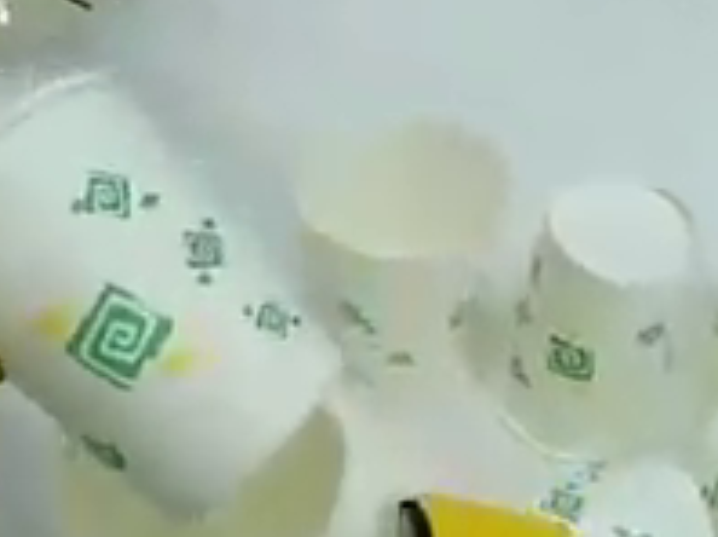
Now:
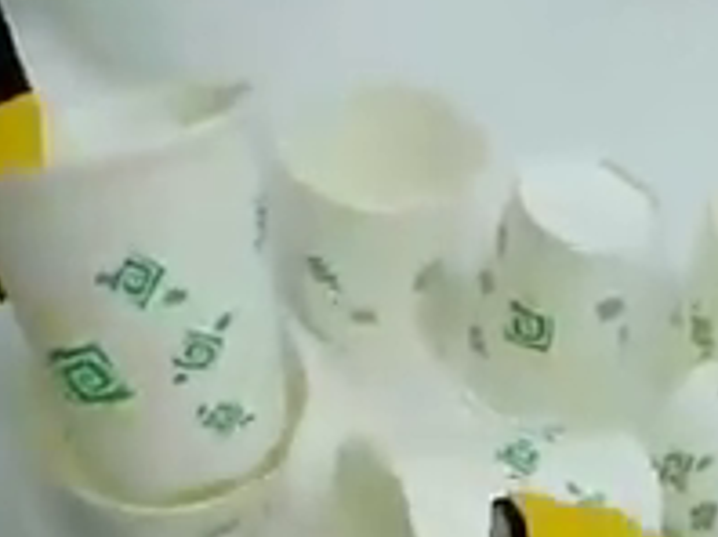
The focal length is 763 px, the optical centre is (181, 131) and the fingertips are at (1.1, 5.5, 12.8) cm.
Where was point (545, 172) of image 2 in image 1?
[576, 197]
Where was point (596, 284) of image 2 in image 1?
[635, 314]
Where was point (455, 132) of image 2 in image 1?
[478, 166]
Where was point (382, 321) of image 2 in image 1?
[419, 361]
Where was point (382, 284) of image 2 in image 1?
[416, 326]
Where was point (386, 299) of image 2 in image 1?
[421, 340]
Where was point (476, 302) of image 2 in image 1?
[515, 334]
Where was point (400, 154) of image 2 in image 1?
[422, 194]
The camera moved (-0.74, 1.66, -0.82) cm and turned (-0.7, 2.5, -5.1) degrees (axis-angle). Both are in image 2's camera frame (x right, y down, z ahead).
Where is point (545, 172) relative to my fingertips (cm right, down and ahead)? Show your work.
In image 1: (576, 197)
Lens distortion: too large to triangulate
Estimated depth: about 23.6 cm
Right of the camera: about 12.3 cm
Down from the camera: about 1.4 cm
From the fingertips = (right, down, depth) - fingertips = (12.3, 1.4, 23.6) - (1.1, 5.5, 12.8) = (11.2, -4.1, 10.8) cm
Between the fingers? no
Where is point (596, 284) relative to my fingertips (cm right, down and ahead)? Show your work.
In image 1: (635, 314)
Lens distortion: too large to triangulate
Estimated depth: about 20.8 cm
Right of the camera: about 12.9 cm
Down from the camera: about 4.8 cm
From the fingertips = (right, down, depth) - fingertips = (12.9, 4.8, 20.8) - (1.1, 5.5, 12.8) = (11.8, -0.7, 8.0) cm
Between the fingers? no
